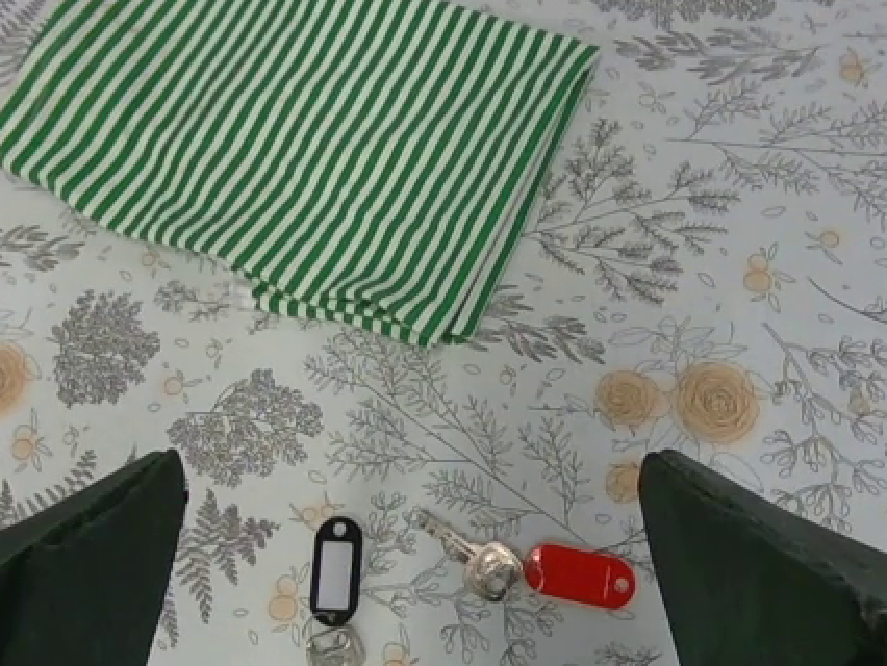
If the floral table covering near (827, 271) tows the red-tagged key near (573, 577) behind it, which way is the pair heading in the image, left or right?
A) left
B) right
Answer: B
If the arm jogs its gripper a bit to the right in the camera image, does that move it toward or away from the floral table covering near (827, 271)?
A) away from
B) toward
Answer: B
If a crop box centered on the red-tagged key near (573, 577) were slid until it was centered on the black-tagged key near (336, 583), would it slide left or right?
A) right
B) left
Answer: B
